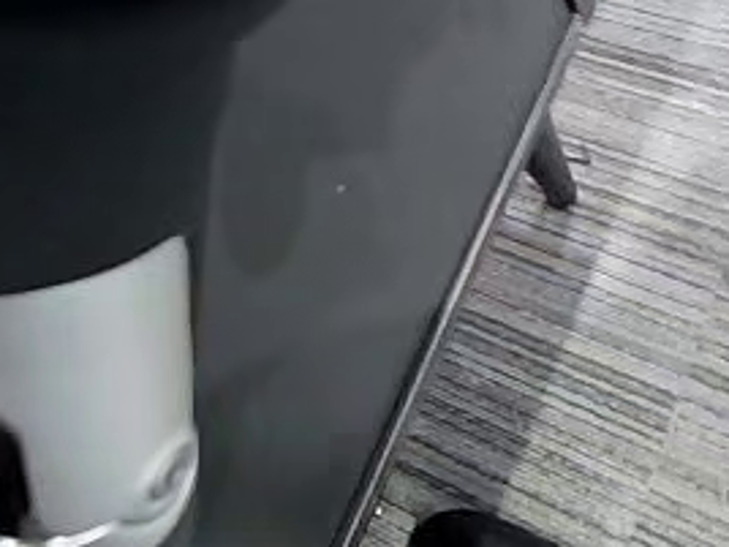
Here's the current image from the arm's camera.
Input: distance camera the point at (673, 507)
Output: 22.1 in
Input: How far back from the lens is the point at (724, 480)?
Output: 21.7 in
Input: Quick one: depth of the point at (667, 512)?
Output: 22.1 in
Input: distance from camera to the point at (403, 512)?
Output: 25.0 in
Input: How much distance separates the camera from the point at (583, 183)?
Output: 25.3 in
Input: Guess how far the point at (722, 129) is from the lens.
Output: 23.9 in
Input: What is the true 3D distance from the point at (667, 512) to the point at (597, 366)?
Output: 4.2 in
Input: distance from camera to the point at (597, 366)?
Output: 23.8 in
